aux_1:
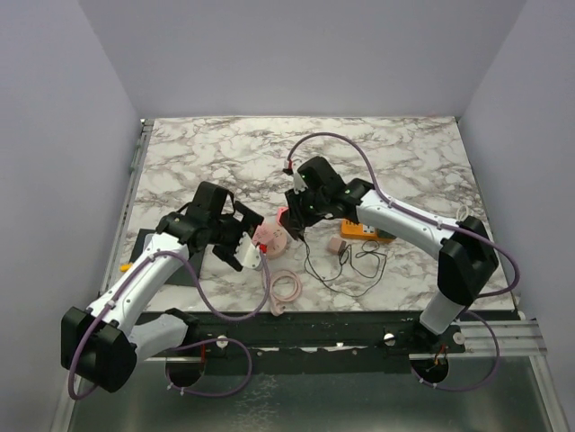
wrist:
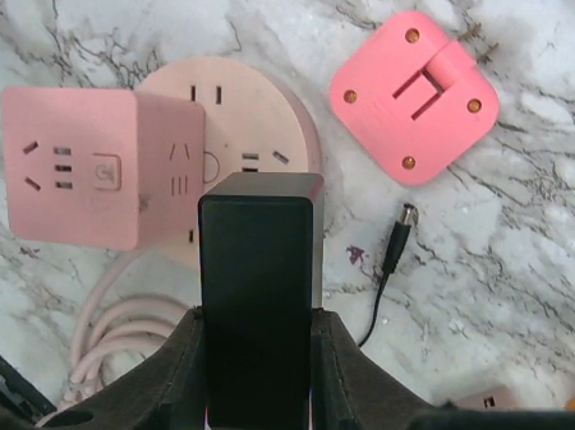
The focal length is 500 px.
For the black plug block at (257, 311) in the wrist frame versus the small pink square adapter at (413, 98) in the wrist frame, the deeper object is the small pink square adapter.
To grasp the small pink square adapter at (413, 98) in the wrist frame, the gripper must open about 5.8cm.
